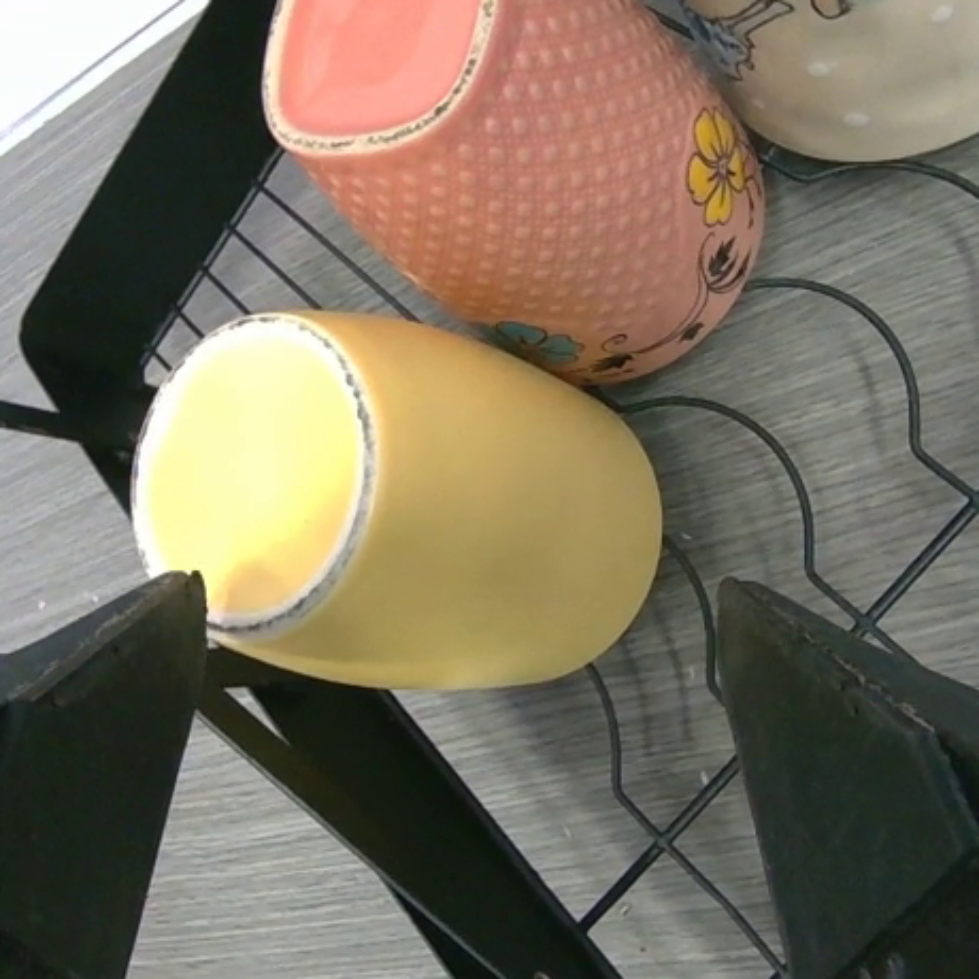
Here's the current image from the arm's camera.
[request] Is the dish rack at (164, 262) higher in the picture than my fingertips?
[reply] Yes.
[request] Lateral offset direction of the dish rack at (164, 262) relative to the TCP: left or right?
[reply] The dish rack at (164, 262)? left.
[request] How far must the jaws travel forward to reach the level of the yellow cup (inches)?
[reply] I'd say 0.5 inches.
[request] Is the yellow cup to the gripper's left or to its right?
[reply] From what I can see, left.
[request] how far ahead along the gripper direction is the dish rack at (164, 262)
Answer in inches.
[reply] Looks like 7.1 inches.
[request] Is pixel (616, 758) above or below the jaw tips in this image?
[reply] Pixel (616, 758) appears below the jaw tips in the image.
